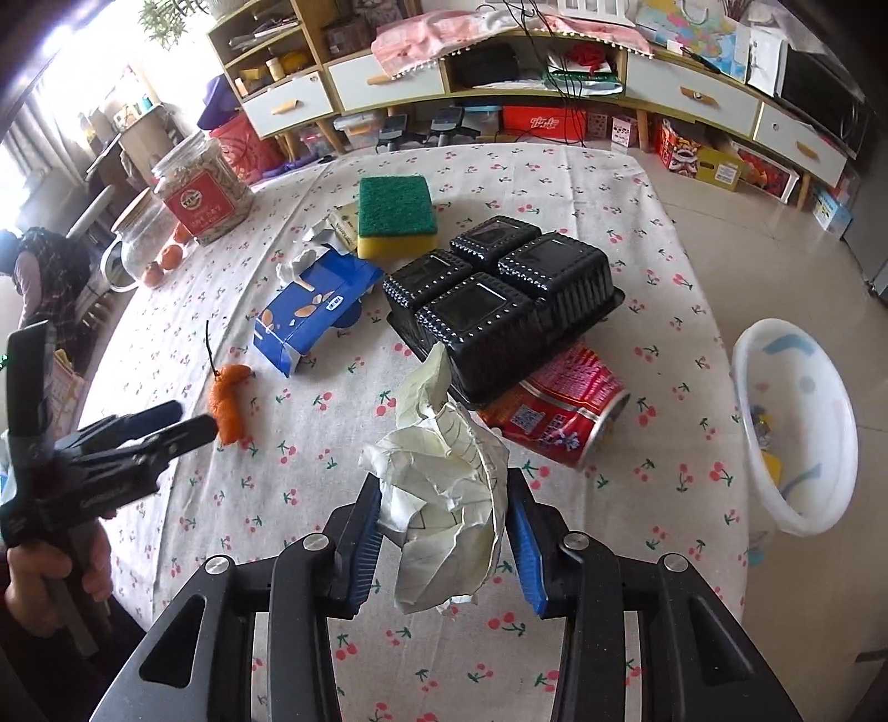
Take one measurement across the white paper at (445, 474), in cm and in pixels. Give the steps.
True span ≈ 4.2 cm
Endpoints: (381, 491), (507, 458)
Span in pixels = √((507 − 381)² + (491 − 458)²) = 130 px
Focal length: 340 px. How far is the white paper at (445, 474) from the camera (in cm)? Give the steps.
Distance = focal length × true span / span in pixels = 340 × 4.2 / 130 = 11.0 cm
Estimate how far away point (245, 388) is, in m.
0.24
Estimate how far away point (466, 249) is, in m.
0.20
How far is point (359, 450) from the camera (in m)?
0.20
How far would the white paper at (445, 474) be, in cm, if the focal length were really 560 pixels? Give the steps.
Distance = focal length × true span / span in pixels = 560 × 4.2 / 130 = 18.1 cm
